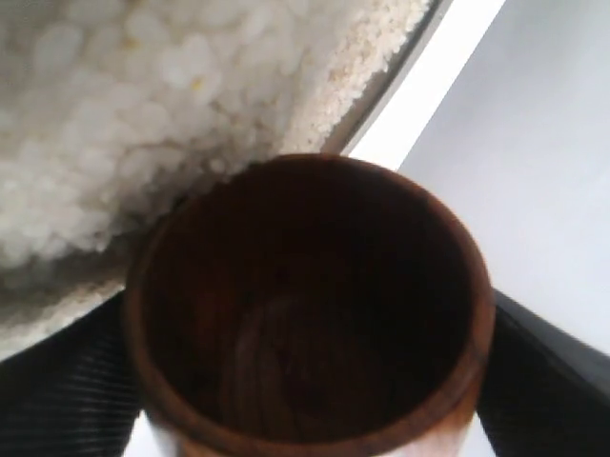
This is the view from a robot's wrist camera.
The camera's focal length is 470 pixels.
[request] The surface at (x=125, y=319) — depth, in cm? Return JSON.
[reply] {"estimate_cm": 9}
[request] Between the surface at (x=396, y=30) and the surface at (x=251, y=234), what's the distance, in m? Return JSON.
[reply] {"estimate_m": 0.08}
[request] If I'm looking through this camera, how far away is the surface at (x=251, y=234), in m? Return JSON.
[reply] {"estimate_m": 0.12}
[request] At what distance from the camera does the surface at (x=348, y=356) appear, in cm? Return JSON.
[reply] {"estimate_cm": 13}
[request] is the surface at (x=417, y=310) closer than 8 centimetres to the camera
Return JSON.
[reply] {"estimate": false}
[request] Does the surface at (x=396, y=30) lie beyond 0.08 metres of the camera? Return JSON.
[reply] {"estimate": true}
